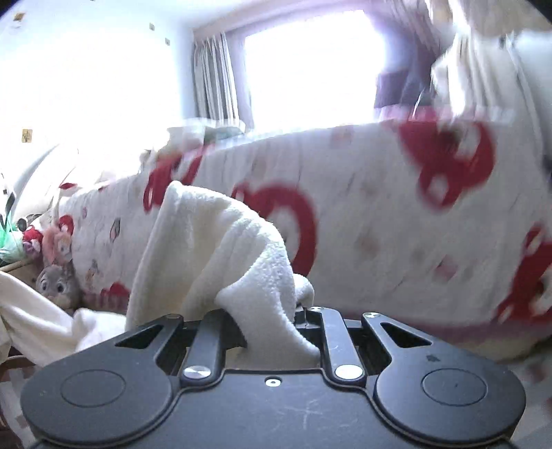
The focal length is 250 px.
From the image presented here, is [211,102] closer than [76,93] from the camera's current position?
No

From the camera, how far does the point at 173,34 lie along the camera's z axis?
210.6 cm

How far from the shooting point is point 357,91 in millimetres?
2139

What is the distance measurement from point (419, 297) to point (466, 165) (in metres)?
0.278

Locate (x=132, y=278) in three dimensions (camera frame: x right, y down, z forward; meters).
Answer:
(-0.403, 0.119, 0.661)

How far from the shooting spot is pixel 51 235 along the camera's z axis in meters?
0.737

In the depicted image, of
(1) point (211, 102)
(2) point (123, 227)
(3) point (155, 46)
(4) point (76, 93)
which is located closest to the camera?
(2) point (123, 227)

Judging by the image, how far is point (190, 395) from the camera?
0.156 feet

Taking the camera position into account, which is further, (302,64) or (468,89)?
(302,64)

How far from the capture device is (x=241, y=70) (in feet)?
8.163

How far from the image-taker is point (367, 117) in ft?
1.471

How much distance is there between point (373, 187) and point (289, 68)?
253.1 cm

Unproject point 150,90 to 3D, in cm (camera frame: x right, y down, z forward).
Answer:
(-116.7, -141.4, 198.7)

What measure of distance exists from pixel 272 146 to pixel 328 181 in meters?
0.140

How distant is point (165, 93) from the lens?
219.1cm

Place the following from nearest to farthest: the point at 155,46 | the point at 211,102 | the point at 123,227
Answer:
the point at 123,227, the point at 155,46, the point at 211,102

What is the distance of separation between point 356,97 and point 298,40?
3.041 feet

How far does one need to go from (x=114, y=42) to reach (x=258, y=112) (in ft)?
5.620

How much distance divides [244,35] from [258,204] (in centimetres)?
295.2

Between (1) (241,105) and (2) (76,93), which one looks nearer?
(2) (76,93)

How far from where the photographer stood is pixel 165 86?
2163 millimetres

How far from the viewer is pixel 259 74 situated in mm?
2447

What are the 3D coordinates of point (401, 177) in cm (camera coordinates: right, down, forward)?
(24.1, -11.0, 42.7)
